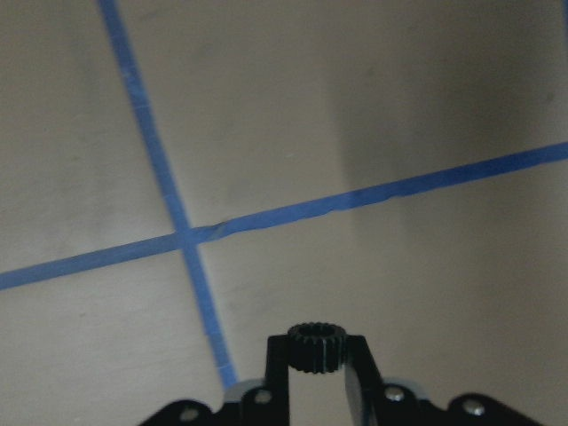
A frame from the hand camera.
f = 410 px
<question>Where along the depth axis is the point at (178, 114), counting from the camera (cm)? Tell me briefly.</question>
<answer>22.6 centimeters from the camera.</answer>
<question>Which sits further from the lens, the point at (550, 354) or the point at (378, 66)? Tell me briefly.</question>
<answer>The point at (550, 354).</answer>
<question>Tell me the distance from the viewpoint to the point at (264, 295). Report lengths in cm. Tell me briefly.</question>
<answer>Roughly 24.9 centimeters from the viewpoint.</answer>
<question>Work out how far the point at (243, 314) is from the camera's viewpoint. Report lengths in cm. Tell me briefly.</question>
<answer>About 25.1 centimeters.</answer>
<question>So how far away from us is the point at (508, 190) in this picture (cm)? Tell me briefly.</question>
<answer>24.0 centimeters, roughly.</answer>
<question>What's the camera depth reading for the point at (201, 379) (cm)? Tell me briefly.</question>
<answer>25.9 centimeters from the camera.</answer>
